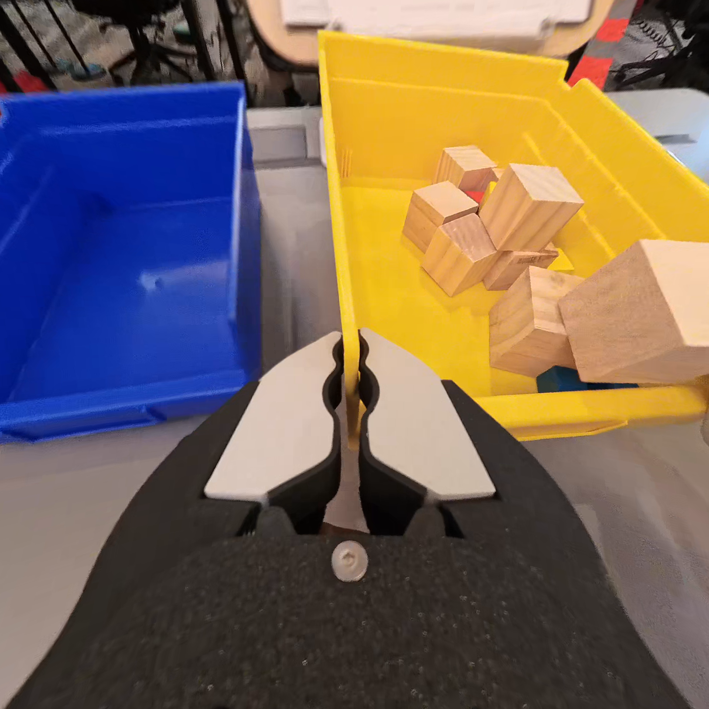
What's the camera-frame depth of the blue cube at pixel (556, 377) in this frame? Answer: Around 187 millimeters.
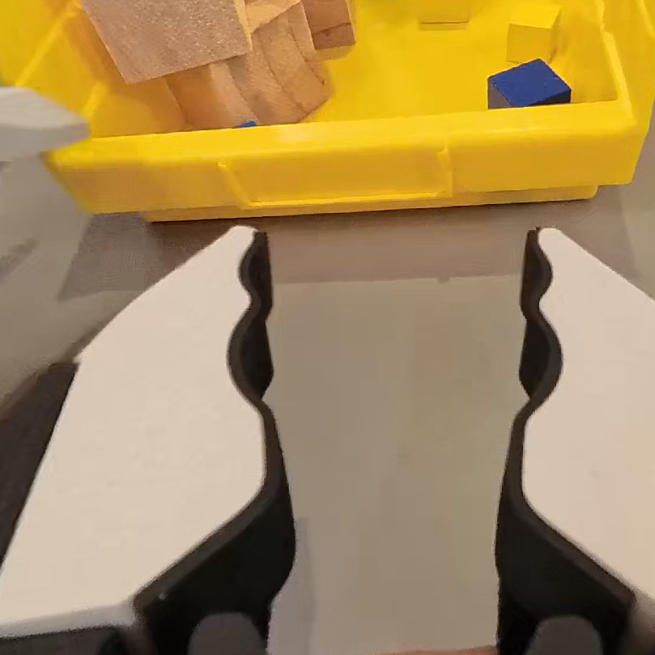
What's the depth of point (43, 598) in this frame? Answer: Around 67 millimeters.
